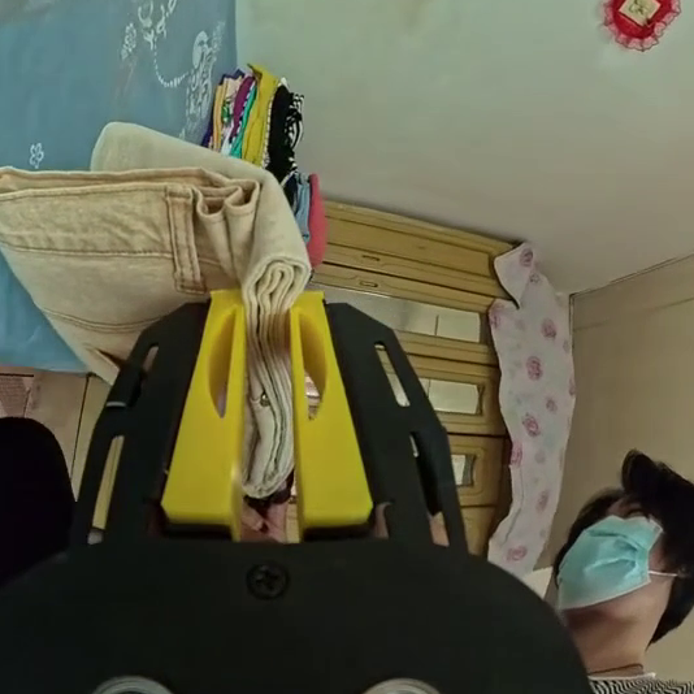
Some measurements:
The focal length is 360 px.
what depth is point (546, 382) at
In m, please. 3.44m
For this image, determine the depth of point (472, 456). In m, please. 3.22m
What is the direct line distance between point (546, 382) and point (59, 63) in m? 4.03m
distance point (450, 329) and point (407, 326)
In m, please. 0.42m
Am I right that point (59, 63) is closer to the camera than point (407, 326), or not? yes
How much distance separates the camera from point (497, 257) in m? 3.34m
